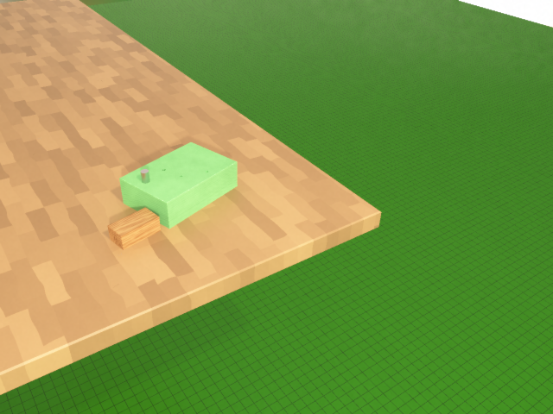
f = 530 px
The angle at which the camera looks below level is 35 deg.
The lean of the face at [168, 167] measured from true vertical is 89 deg.
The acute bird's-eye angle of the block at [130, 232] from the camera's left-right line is 47 deg.
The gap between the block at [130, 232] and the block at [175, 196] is 0.7 cm.
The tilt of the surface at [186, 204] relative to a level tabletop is 90 deg.
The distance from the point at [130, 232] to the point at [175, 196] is 7.5 cm.
